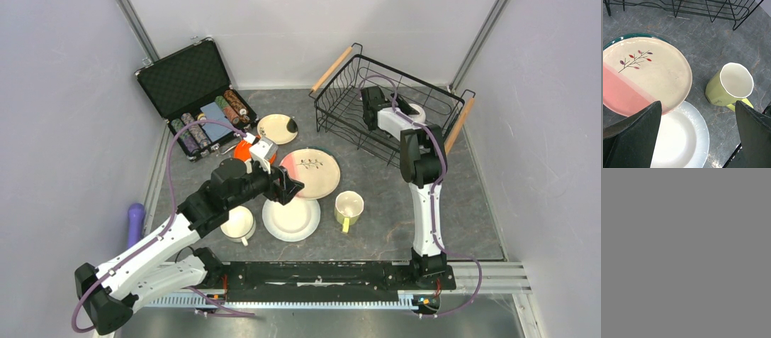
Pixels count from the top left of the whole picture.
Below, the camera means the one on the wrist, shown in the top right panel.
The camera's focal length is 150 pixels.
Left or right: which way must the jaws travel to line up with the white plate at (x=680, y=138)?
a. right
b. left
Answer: b
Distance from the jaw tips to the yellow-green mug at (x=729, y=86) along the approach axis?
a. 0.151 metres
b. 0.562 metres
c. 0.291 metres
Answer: a
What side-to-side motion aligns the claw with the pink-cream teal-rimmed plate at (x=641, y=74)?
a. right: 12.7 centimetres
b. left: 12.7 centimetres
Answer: b
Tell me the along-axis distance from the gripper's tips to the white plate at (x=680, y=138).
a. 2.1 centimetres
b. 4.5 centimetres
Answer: b
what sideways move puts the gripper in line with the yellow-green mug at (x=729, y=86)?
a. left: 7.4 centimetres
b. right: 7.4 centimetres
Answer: b
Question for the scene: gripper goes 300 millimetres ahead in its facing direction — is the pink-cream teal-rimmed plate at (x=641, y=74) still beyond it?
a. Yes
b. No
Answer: b
